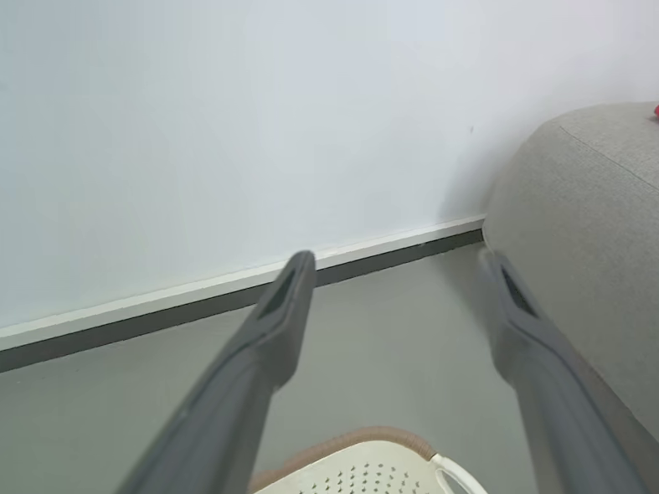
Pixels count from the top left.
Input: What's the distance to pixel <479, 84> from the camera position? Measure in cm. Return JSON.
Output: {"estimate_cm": 52.9}
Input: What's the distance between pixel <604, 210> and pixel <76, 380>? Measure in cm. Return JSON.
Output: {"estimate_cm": 63.5}
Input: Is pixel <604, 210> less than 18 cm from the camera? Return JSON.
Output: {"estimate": false}
